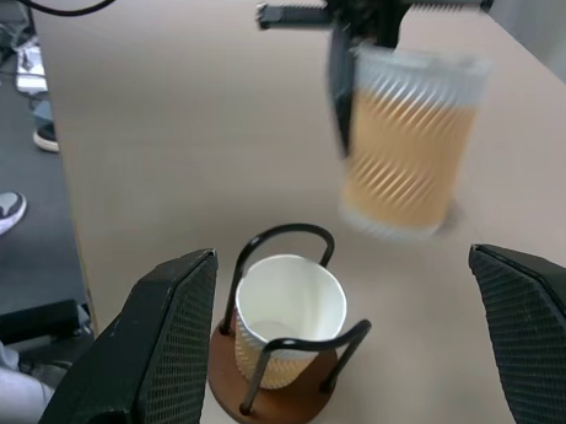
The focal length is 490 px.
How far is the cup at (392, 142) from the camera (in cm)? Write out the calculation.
Actual size ~ 5.9 cm
Opposite edges: (349, 136), (463, 152)
Size in pixels = sqrt((463 - 349)**2 + (152 - 136)**2) = 115 px
Distance = focal length * actual size / size in pixels = 490 * 5.9 / 115 = 25.1 cm
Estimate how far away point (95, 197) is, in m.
0.44
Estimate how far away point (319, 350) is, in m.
0.26
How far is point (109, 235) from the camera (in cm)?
41.5
